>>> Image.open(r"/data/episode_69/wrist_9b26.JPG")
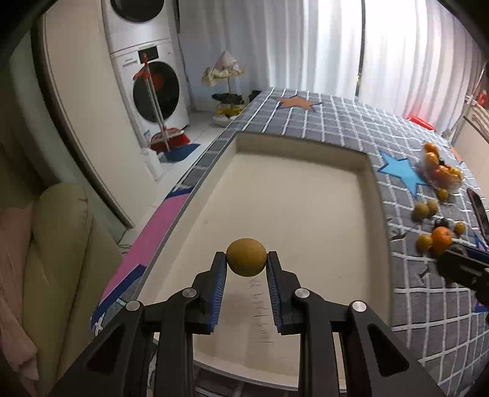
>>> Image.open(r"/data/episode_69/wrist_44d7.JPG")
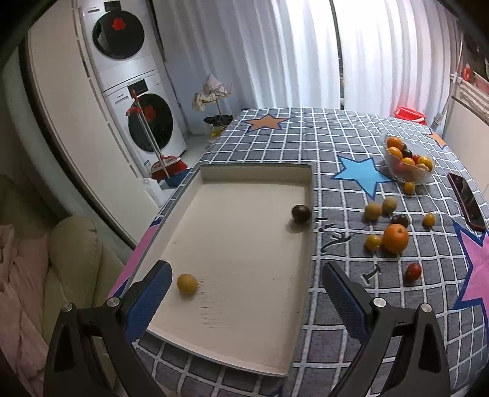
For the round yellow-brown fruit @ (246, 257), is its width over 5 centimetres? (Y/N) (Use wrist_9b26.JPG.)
N
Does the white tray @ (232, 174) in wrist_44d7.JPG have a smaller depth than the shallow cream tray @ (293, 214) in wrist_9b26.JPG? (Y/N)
N
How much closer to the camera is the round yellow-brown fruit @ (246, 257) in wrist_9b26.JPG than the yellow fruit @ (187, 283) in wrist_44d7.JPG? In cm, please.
8.8 centimetres
